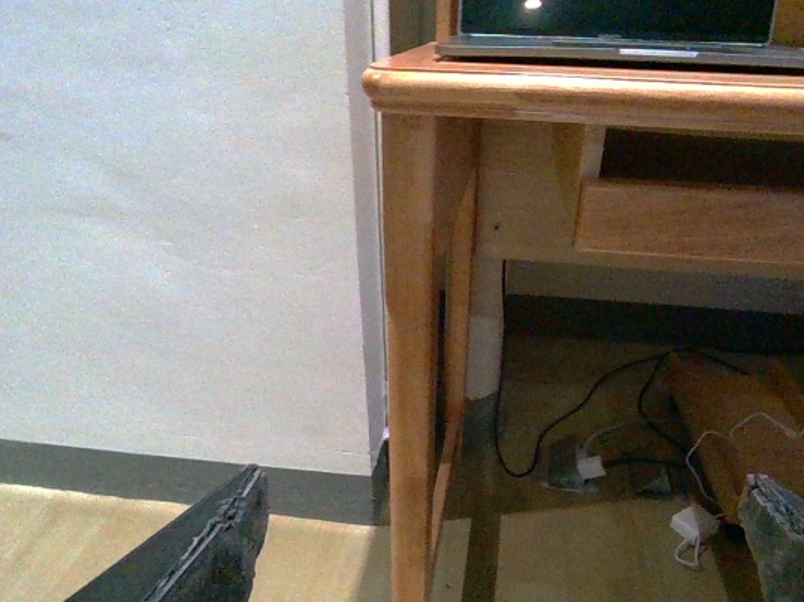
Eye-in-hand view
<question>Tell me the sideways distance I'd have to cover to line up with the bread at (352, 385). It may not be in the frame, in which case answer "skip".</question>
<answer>skip</answer>
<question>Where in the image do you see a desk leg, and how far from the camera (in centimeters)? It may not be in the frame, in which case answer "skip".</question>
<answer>(410, 404), 52.0 cm</answer>
